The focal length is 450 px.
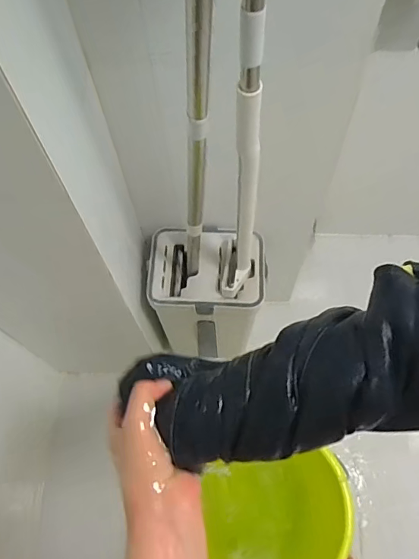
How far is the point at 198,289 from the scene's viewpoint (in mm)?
902

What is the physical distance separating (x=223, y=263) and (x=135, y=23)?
474 mm

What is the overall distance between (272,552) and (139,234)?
73.1 cm

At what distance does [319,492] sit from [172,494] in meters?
0.82

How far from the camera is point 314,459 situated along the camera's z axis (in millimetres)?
1062

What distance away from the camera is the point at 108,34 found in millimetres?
574

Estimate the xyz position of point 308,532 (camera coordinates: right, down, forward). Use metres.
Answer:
(0.219, 0.557, 0.982)

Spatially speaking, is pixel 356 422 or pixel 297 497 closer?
pixel 356 422

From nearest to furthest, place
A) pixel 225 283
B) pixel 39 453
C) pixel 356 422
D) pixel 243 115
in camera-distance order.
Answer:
pixel 356 422 → pixel 243 115 → pixel 225 283 → pixel 39 453

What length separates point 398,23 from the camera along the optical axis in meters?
0.64

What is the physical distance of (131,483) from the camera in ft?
1.06

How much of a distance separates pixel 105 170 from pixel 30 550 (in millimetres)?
834

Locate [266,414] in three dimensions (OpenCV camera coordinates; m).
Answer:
(0.040, 0.096, 0.318)

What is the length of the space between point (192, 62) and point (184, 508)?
0.40 m

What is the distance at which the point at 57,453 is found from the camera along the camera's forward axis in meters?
1.06

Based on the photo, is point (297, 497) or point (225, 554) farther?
point (297, 497)

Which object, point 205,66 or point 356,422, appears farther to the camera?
point 205,66

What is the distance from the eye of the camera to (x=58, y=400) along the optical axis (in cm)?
107.7

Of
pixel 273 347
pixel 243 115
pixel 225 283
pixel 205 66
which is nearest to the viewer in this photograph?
pixel 273 347

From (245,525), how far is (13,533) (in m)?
0.48

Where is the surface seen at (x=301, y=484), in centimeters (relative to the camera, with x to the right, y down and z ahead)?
(21.3, 47.3, 102.8)

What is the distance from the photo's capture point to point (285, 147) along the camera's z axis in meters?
1.02

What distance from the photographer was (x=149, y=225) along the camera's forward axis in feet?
3.20
